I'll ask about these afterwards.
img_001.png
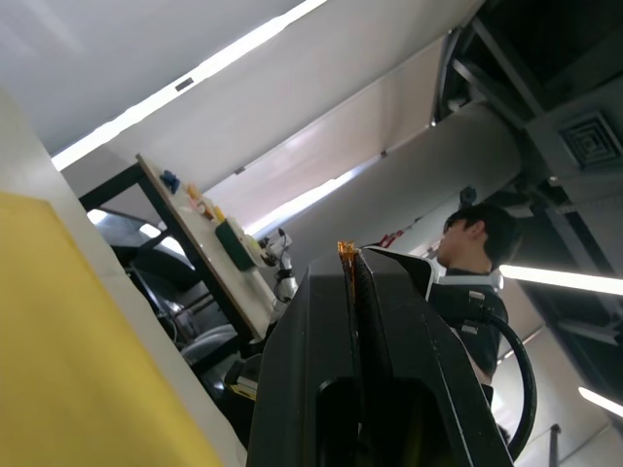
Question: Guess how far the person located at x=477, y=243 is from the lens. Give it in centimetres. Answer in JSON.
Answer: {"estimate_cm": 114.1}

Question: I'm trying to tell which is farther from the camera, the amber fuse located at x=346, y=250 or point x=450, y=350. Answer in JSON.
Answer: {"estimate": "amber fuse located at x=346, y=250"}

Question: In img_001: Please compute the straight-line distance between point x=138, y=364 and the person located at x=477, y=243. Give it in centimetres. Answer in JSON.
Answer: {"estimate_cm": 97.9}

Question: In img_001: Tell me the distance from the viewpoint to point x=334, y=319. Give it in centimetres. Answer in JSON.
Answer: {"estimate_cm": 6.9}

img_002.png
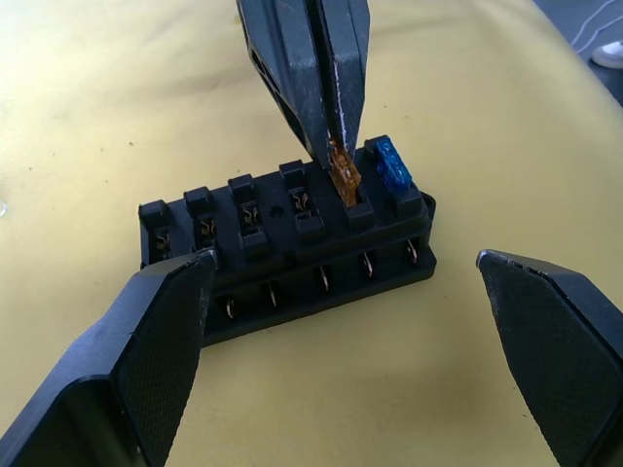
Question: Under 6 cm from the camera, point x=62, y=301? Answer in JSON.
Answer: {"estimate": false}

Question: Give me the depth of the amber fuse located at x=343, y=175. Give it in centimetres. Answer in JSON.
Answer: {"estimate_cm": 11.2}

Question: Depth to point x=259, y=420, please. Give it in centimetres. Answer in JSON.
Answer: {"estimate_cm": 11.3}

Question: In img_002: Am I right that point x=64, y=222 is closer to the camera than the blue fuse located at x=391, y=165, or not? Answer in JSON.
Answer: {"estimate": false}

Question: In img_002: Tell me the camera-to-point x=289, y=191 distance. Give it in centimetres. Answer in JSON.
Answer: {"estimate_cm": 12.6}

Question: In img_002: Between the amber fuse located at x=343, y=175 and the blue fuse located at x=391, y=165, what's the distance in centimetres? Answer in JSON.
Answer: {"estimate_cm": 1.7}

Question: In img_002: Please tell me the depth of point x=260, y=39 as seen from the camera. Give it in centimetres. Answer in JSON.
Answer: {"estimate_cm": 10.3}

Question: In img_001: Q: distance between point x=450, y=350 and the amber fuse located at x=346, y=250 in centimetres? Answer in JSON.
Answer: {"estimate_cm": 3.8}

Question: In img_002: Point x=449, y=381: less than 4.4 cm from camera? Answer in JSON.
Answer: {"estimate": false}

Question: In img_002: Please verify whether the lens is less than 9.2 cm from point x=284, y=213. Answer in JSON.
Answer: {"estimate": false}

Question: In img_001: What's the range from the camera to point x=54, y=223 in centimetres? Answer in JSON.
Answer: {"estimate_cm": 53.0}

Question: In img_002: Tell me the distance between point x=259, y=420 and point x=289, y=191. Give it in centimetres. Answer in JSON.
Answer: {"estimate_cm": 7.1}

